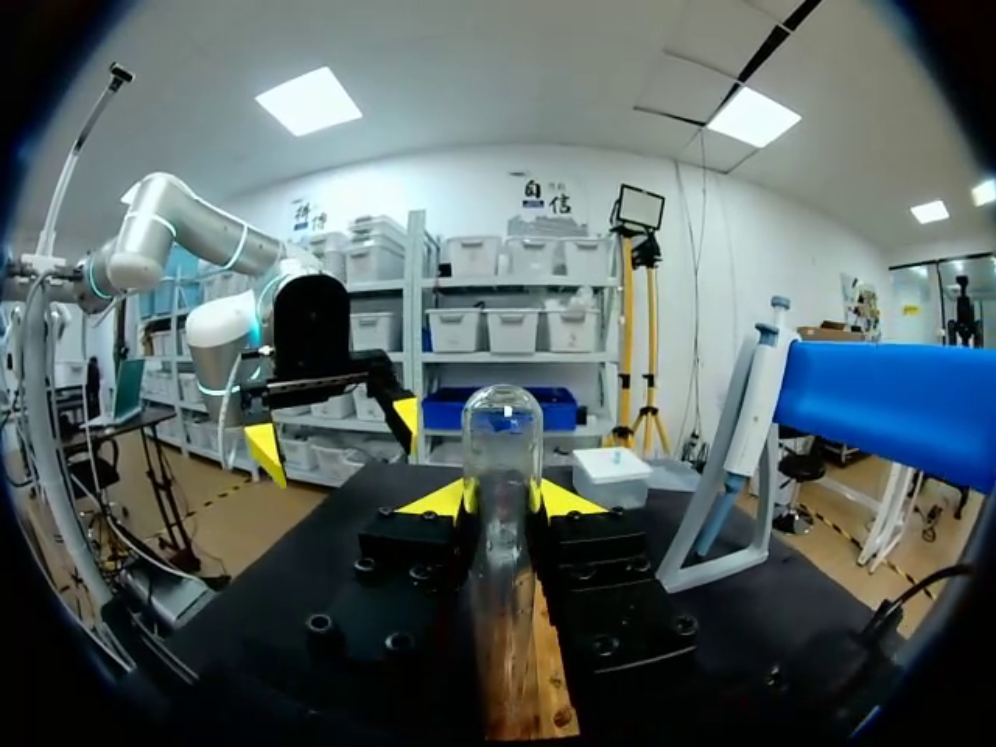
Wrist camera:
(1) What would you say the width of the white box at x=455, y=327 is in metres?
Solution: 0.25
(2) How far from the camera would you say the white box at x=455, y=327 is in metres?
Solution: 1.74
